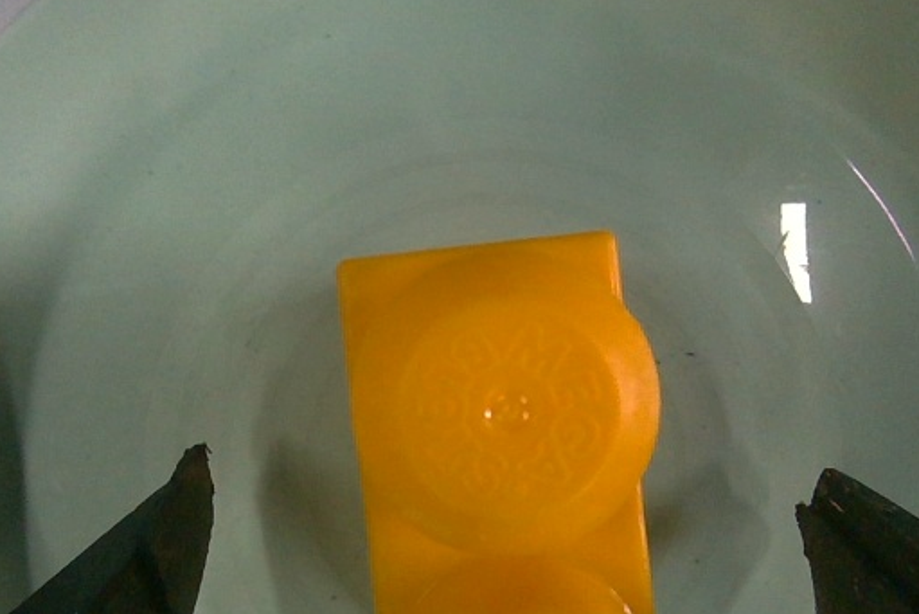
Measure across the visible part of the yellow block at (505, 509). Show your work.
True size ≈ 3.1 cm
Edges: (368, 524), (643, 496)
Size in pixels = √((643 - 368)² + (524 - 496)²) = 276 px
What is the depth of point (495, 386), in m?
0.069
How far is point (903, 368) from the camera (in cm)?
11.3
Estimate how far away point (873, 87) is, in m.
0.108
